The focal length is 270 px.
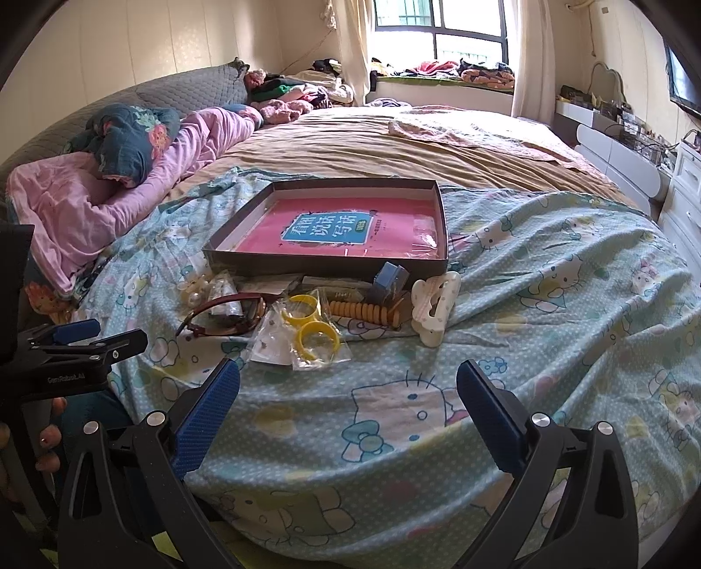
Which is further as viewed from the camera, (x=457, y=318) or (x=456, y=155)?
(x=456, y=155)

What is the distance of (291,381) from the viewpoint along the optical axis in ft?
0.693

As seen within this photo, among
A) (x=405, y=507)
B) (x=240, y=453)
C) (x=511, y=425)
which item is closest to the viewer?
(x=511, y=425)

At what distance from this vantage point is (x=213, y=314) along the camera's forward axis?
0.251 metres

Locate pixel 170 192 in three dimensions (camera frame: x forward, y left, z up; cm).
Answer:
(71.5, 59.1, 31.9)

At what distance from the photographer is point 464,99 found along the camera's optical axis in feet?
6.628

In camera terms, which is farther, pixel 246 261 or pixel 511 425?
pixel 246 261

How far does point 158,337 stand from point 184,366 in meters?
0.060

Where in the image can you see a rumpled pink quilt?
(88, 205)

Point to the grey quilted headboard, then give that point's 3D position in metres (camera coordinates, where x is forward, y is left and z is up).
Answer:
[184,91], at (1.174, 1.087, 1.309)

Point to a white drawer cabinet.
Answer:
[683, 184]

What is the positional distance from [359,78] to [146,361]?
271.8 cm

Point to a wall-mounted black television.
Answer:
[683,83]

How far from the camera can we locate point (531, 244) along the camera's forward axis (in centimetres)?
29.9

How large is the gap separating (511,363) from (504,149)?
744mm

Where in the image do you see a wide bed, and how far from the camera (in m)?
[394, 145], 0.705 m

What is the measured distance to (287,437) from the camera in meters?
0.177

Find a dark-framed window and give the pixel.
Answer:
(438, 34)

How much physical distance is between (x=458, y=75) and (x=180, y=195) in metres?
2.842

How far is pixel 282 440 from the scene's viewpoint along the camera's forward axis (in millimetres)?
176

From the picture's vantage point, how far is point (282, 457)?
6.64 inches

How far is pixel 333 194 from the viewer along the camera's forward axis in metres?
0.461

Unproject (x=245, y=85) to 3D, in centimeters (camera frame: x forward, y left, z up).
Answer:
(164.5, 85.3, 168.8)
